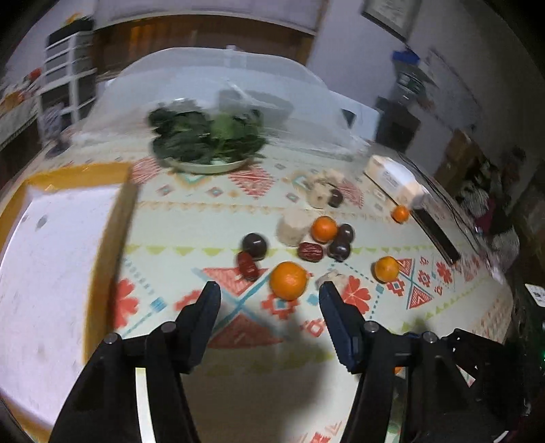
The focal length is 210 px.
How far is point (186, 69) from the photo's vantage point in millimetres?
366

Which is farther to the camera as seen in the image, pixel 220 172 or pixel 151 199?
pixel 220 172

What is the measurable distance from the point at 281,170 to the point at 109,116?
41.3 centimetres

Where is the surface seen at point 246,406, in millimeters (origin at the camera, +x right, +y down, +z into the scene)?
(-18, 135, 119)

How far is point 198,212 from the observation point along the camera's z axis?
243mm

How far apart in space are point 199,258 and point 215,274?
0.079 ft

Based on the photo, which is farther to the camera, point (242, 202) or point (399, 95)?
point (399, 95)

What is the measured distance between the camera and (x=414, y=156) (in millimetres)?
1802

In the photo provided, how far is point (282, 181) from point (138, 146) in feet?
0.927

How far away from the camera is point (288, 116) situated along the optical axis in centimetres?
40.5

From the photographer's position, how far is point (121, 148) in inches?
12.01

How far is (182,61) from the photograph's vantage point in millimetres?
344

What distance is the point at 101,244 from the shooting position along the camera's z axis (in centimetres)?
13.4

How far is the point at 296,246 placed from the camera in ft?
0.799

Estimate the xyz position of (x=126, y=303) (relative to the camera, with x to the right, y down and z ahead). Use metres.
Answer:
(-0.129, 0.065, 0.147)

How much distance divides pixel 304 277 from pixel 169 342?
0.445ft

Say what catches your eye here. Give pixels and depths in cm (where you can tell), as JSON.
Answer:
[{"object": "tangerine", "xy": [288, 279], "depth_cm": 17.7}, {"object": "yellow box", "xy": [61, 239]}]

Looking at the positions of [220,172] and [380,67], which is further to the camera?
[380,67]
